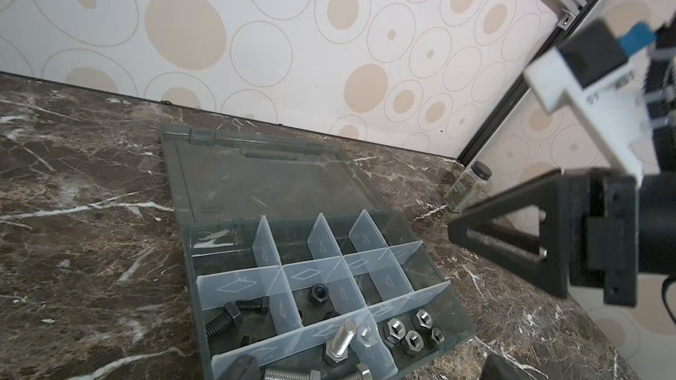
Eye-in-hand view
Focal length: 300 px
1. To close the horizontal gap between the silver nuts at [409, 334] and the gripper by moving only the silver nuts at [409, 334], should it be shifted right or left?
left
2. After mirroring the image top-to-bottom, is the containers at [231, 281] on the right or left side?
left
